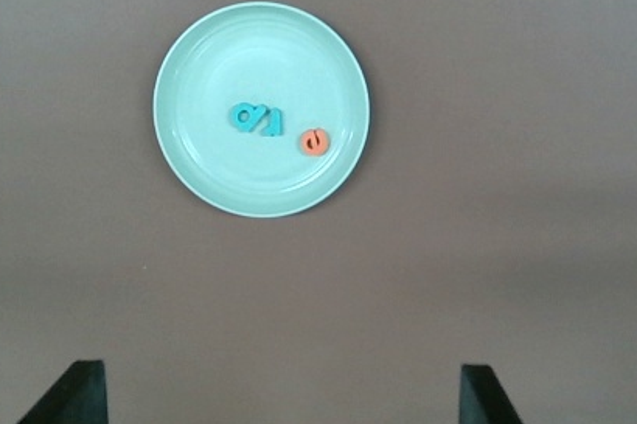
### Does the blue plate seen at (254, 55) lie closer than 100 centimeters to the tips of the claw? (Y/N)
Y.

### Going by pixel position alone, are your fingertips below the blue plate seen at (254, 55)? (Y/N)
Y.

